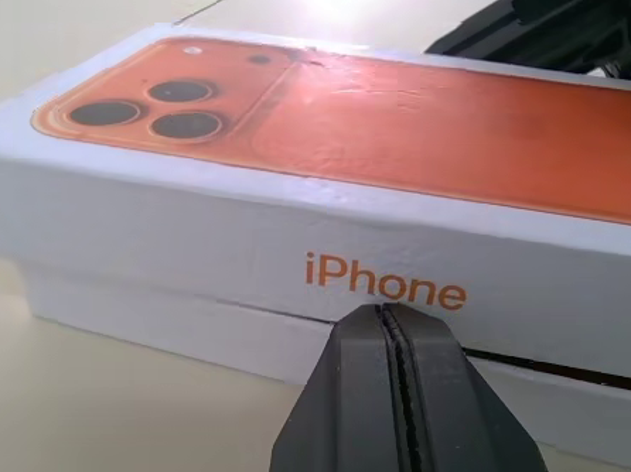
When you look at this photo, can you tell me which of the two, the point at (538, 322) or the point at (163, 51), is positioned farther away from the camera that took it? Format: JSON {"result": "point at (163, 51)"}
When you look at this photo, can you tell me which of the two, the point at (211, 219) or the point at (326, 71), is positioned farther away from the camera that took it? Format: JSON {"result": "point at (326, 71)"}
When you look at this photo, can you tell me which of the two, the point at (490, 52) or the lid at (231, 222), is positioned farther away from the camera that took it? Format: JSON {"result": "point at (490, 52)"}
